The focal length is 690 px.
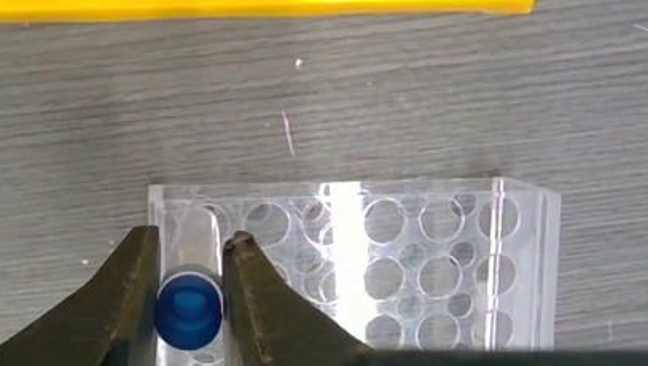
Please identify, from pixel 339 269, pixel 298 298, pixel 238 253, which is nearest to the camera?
pixel 298 298

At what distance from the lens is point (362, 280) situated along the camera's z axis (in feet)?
0.854

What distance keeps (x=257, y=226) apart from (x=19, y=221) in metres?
0.084

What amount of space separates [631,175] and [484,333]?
0.081 meters

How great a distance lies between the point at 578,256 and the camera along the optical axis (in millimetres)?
282

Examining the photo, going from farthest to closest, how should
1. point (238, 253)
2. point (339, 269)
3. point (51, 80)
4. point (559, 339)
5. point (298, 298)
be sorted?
point (559, 339)
point (339, 269)
point (51, 80)
point (238, 253)
point (298, 298)

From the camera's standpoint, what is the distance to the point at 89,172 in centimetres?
23.1

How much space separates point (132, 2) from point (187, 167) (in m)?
0.060

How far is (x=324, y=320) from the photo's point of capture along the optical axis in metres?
0.095

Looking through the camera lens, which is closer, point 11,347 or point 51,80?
point 11,347

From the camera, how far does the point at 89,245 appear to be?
0.770 feet

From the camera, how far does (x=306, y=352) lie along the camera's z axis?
8.2 centimetres

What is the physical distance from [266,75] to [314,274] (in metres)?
0.074

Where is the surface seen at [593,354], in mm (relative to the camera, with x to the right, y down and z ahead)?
(13, 9, 37)

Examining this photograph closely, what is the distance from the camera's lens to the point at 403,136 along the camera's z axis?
0.844ft

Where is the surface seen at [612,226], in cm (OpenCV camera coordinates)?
(10.7, 1.6, 28.3)

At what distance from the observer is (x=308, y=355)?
3.21 inches

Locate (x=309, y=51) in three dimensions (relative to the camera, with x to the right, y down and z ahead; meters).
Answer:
(-0.006, -0.046, 0.244)

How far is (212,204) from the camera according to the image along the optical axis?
243 mm

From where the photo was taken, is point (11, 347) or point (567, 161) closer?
point (11, 347)

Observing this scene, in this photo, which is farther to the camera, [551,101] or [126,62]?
[551,101]

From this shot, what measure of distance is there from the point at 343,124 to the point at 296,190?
2.9 cm

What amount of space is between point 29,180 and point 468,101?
0.160m
